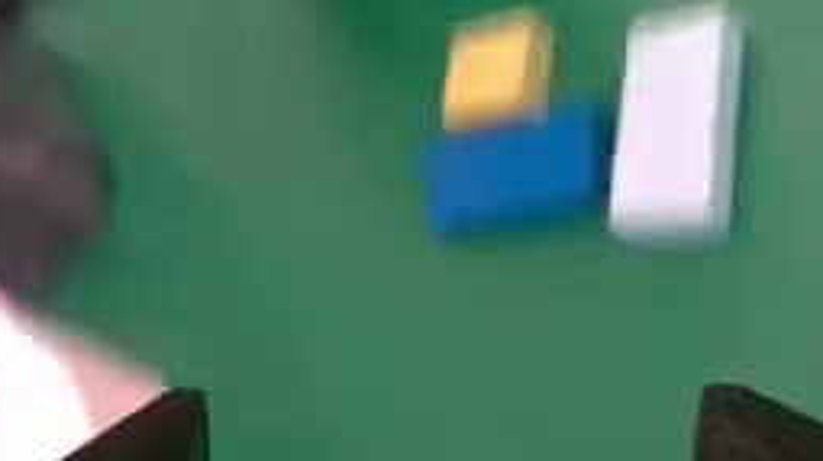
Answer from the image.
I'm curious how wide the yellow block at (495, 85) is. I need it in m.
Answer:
0.032 m
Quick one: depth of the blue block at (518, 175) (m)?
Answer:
Somewhere near 0.311 m.
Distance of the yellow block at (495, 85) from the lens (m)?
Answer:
Roughly 0.328 m.
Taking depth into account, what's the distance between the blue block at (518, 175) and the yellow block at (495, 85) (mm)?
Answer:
Estimated: 34 mm.
